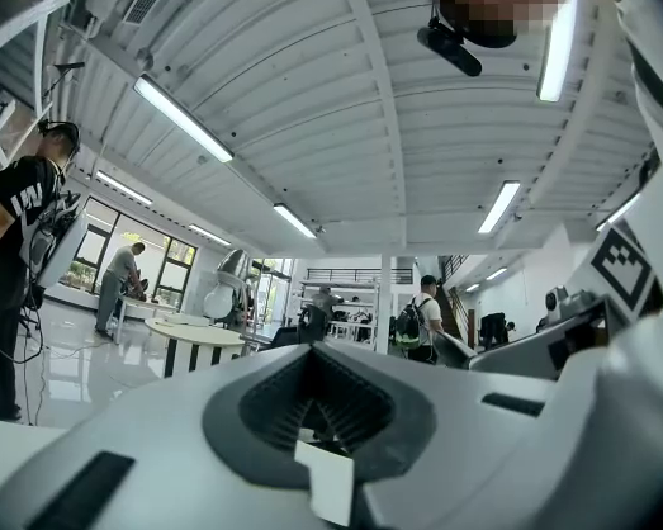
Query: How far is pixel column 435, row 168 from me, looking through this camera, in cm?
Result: 208.9 cm.
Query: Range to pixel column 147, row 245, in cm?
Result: 345.5 cm.
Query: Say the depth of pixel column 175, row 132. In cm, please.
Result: 155.2 cm.
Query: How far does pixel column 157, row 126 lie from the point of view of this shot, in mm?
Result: 1399 mm.
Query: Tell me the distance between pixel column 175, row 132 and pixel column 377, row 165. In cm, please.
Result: 255.4 cm.
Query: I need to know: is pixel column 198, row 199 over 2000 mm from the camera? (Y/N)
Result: Y.
